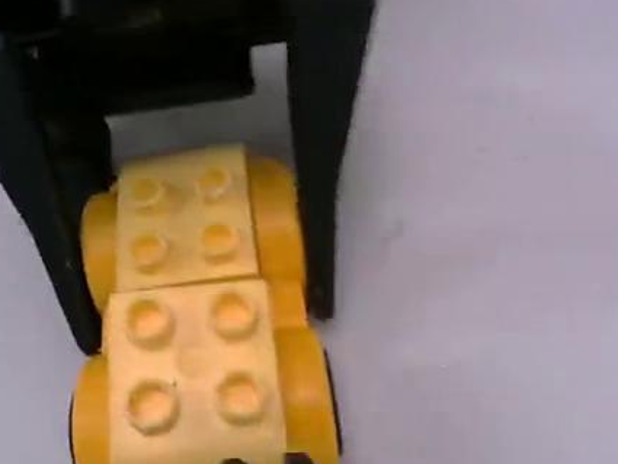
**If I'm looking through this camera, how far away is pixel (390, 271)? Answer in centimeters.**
Approximately 16.8 centimeters

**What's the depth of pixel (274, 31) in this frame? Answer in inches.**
Approximately 5.7 inches

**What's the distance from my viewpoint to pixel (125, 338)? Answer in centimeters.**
Approximately 11.6 centimeters

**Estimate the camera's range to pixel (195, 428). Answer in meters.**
Approximately 0.107 meters

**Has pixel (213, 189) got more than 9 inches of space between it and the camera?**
No

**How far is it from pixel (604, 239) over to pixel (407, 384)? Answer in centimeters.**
Approximately 7.4 centimeters

